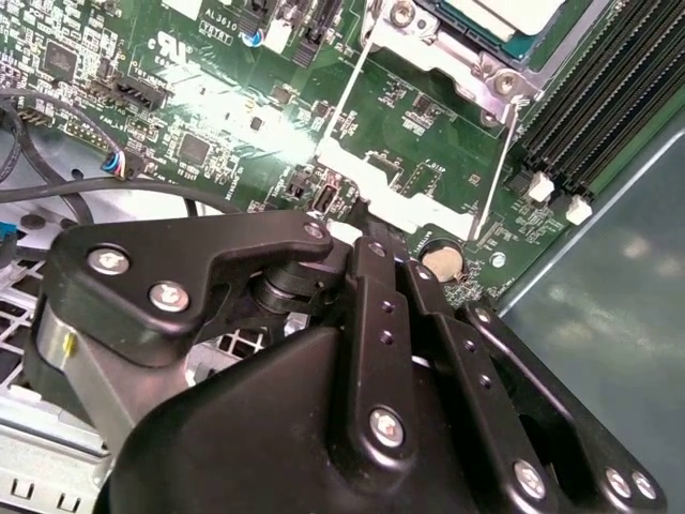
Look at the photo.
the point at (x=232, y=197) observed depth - 0.192 m
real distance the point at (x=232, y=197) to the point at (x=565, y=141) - 0.142 m
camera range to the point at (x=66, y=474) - 0.168 m
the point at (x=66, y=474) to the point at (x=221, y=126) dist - 0.154 m
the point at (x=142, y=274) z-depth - 0.072 m
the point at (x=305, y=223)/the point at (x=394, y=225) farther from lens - The point at (x=394, y=225)
